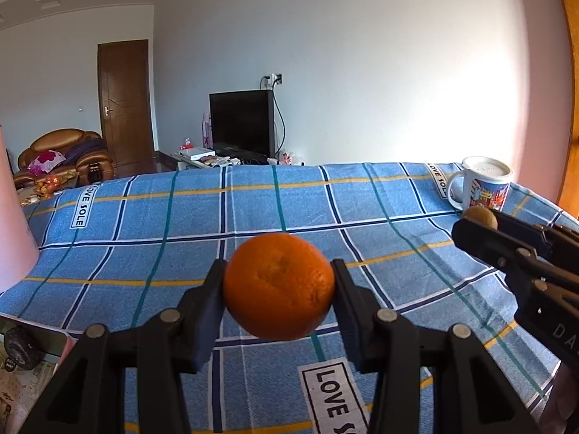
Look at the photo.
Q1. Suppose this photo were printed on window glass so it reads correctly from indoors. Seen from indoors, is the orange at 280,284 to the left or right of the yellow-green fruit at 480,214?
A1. left

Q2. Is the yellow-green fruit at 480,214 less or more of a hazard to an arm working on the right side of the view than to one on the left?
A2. more

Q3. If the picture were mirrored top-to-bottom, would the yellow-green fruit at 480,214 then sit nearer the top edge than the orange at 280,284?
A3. no

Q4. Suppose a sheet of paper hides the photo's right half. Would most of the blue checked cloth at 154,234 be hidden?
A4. no

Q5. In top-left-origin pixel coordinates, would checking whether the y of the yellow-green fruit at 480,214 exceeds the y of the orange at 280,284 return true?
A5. no

